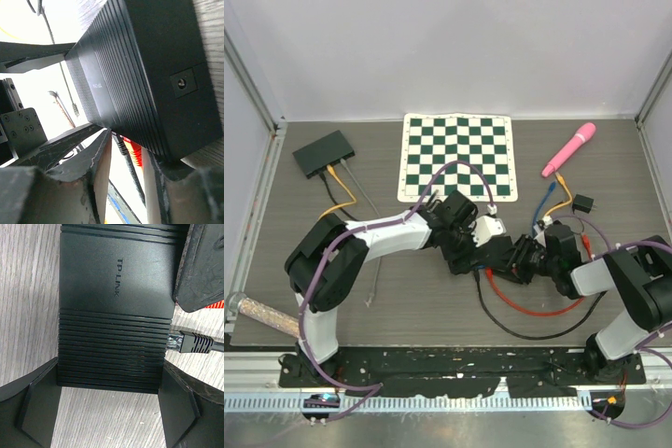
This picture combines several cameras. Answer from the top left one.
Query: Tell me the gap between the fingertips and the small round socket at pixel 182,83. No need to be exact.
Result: 3 inches
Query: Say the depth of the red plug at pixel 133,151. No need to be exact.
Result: 6 inches
